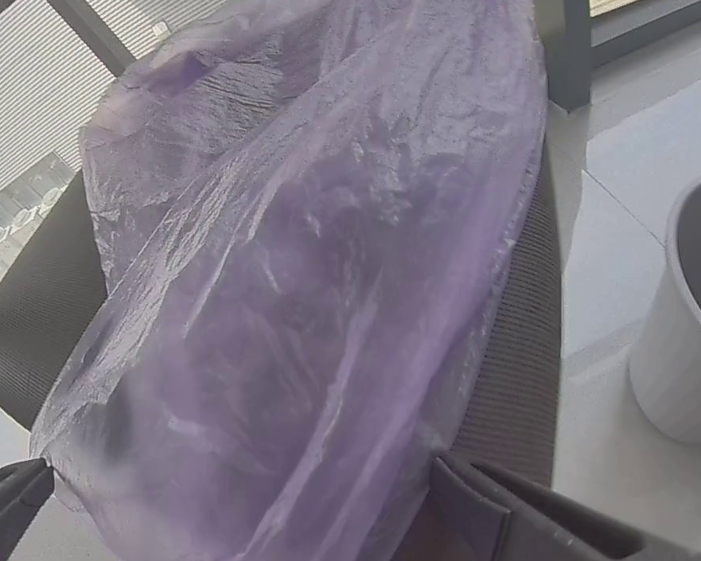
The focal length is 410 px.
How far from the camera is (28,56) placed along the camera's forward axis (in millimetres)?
470

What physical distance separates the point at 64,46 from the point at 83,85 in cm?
7.5

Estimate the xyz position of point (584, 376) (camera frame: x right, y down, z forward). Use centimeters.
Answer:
(30.7, 12.3, 51.8)

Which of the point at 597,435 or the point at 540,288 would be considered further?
the point at 597,435

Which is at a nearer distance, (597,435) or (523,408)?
(523,408)

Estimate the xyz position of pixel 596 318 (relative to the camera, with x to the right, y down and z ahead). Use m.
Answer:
(0.343, 0.054, 0.554)

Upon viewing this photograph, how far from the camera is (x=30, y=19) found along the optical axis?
43.4 centimetres

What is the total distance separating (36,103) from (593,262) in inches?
36.62

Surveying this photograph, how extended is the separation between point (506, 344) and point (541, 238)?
51 millimetres

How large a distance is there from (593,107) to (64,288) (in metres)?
0.929

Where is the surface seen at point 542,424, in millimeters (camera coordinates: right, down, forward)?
(60, 43, 123)

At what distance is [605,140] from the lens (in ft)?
2.326

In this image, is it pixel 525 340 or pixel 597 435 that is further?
pixel 597 435

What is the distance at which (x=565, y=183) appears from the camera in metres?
0.687

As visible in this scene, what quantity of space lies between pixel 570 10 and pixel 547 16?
0.158 ft

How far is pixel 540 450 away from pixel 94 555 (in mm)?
724

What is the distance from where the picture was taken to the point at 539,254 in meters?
0.155

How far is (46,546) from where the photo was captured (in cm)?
52.7

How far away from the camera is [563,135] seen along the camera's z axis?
0.741 meters

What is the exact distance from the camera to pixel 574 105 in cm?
75.6

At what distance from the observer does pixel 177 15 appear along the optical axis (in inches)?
21.20
